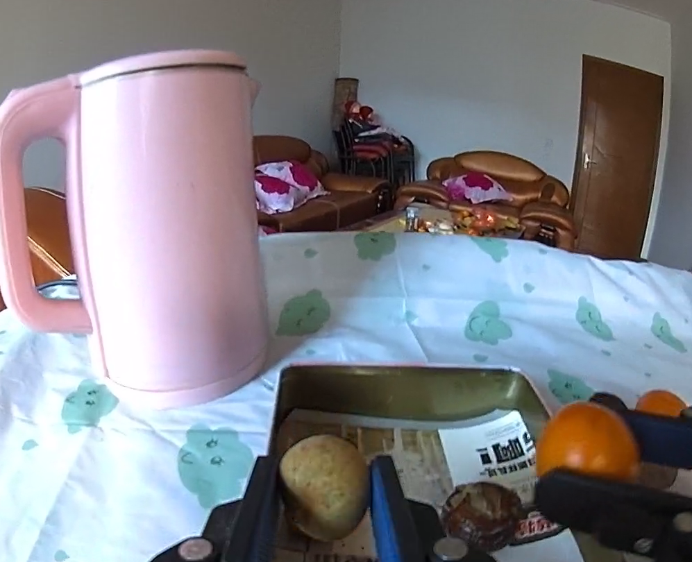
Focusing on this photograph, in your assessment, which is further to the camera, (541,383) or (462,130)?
(462,130)

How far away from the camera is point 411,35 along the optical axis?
402.5 centimetres

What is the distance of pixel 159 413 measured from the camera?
0.253 m

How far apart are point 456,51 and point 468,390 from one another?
455.7 centimetres

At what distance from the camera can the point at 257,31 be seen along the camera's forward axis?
3.210 meters

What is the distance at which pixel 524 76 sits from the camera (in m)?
3.681

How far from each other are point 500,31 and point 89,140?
181.76 inches

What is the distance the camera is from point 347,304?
1.306 feet

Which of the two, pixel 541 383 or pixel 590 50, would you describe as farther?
pixel 590 50

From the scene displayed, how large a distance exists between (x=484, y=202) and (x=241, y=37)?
7.934 ft

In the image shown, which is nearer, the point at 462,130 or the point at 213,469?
the point at 213,469

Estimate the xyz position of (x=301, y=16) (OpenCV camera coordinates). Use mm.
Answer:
(-393, -2708, 3666)

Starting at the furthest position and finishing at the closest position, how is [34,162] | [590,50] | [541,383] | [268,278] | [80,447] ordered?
1. [590,50]
2. [34,162]
3. [268,278]
4. [541,383]
5. [80,447]

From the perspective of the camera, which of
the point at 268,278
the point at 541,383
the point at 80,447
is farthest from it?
the point at 268,278

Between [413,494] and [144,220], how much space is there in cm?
21.7

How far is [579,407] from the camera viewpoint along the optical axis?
117 mm

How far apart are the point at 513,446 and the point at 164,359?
0.228 metres

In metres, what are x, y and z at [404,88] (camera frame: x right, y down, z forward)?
(0.642, -2.107, 4.238)

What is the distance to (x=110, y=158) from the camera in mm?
212

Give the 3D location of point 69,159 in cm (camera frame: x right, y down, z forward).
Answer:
(-16.5, -8.3, 21.3)

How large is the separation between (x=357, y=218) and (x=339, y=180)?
0.627 m

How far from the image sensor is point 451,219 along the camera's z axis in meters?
2.309

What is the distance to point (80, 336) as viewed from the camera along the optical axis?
0.318 metres
